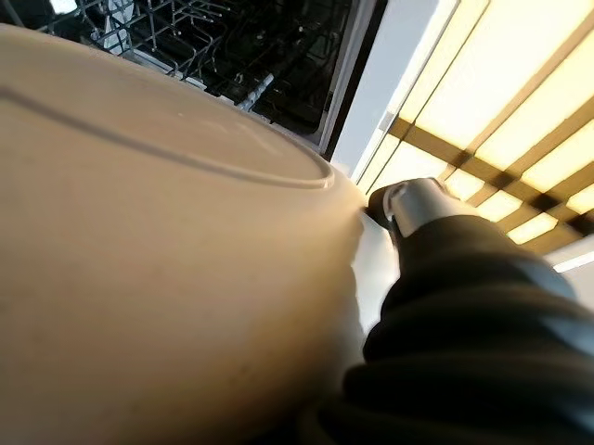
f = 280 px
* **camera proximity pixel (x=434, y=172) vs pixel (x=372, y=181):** pixel (x=434, y=172)
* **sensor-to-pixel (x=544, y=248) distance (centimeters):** 96.2
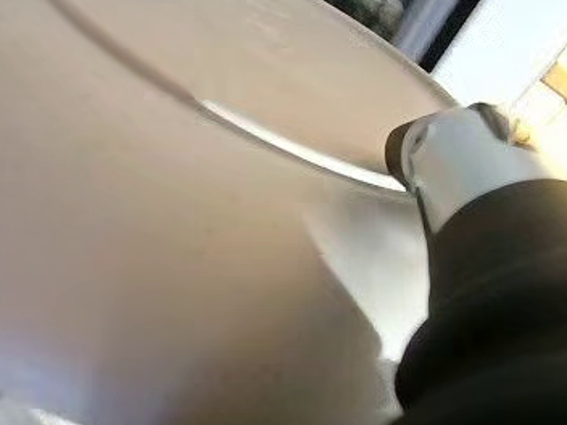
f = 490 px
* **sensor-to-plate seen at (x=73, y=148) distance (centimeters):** 8.1
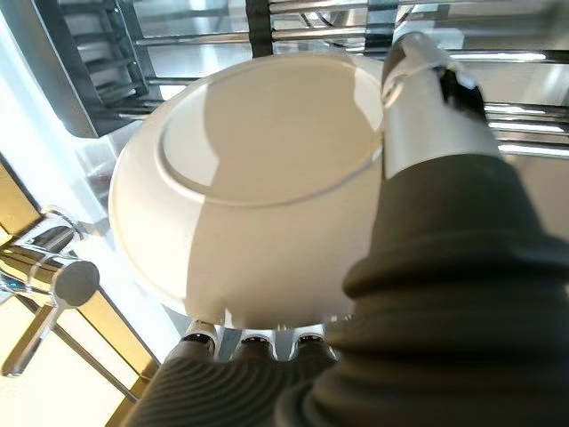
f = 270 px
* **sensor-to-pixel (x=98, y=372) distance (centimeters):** 45.6
